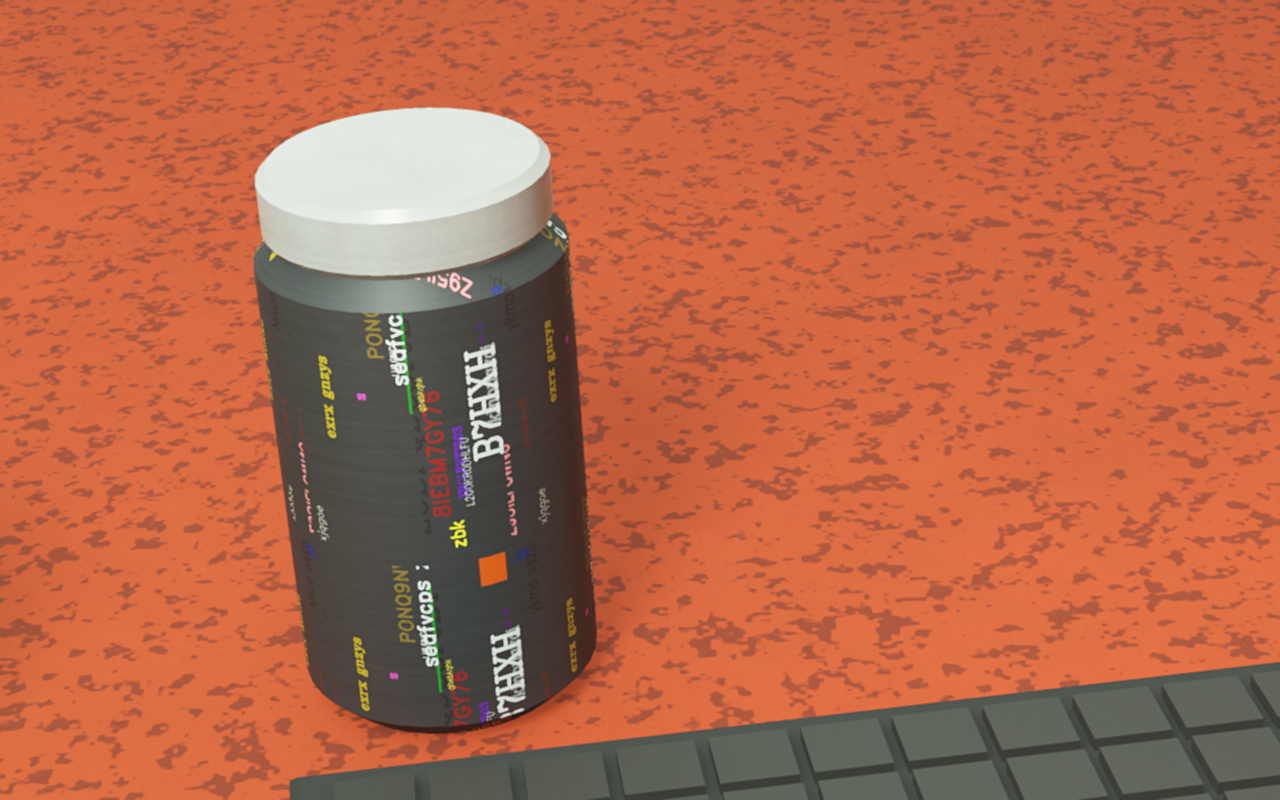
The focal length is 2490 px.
> How far from the camera would you say the jar located at (427, 415) is?
(A) 11 centimetres (B) 23 centimetres (C) 109 centimetres (D) 50 centimetres
(D) 50 centimetres
> Relative to pixel (304, 529), how far back does pixel (608, 507) sit?
(A) 17 centimetres (B) 6 centimetres (C) 30 centimetres (D) 10 centimetres
(D) 10 centimetres
> Please tell me the depth of pixel (815, 203) as seen from the camera.
(A) 49 centimetres (B) 80 centimetres
(B) 80 centimetres
> Seen from the camera, which is farther off, pixel (483, 501) or pixel (928, 426)?
(A) pixel (928, 426) (B) pixel (483, 501)
(A) pixel (928, 426)
> am i right that pixel (518, 440) is further from camera than pixel (825, 488)
(A) No (B) Yes
(A) No
> Could you tell me how far apart pixel (518, 440) and the jar located at (427, 415) really are?
(A) 1 centimetre (B) 2 centimetres
(B) 2 centimetres
> need distance pixel (815, 203) to pixel (483, 501)
(A) 7 centimetres (B) 14 centimetres (C) 67 centimetres (D) 31 centimetres
(D) 31 centimetres
